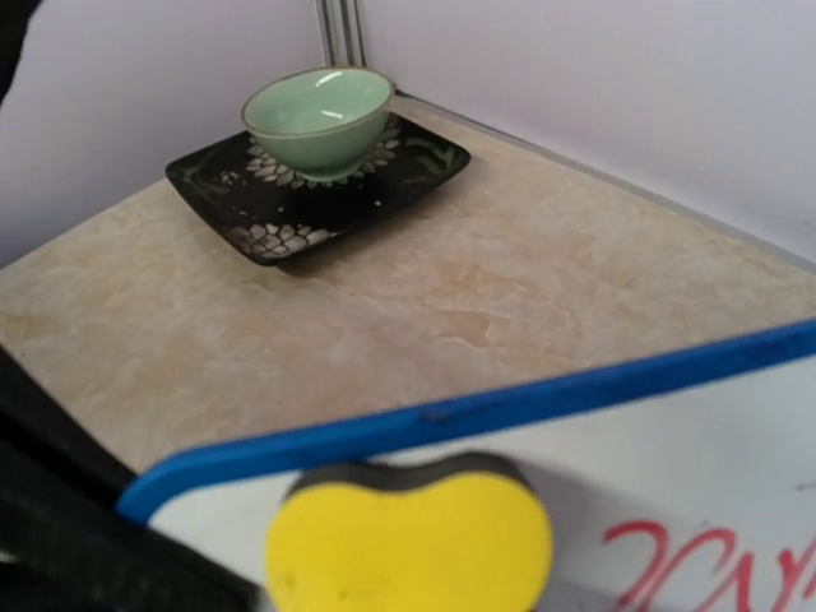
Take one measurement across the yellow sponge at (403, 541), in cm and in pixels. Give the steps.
Real size ≈ 3.6 cm
Endpoints: (267, 541), (552, 541)
Size in pixels = 552 − 267 = 285 px
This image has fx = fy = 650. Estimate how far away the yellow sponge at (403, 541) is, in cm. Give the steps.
Depth = focal length × real size ÷ size in pixels = 650 × 3.6 ÷ 285 = 8.2 cm
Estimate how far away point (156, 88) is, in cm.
56.6
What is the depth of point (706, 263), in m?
0.42
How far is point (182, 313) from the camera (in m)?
0.43
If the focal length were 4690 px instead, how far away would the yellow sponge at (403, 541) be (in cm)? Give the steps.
Depth = focal length × real size ÷ size in pixels = 4690 × 3.6 ÷ 285 = 59.2 cm
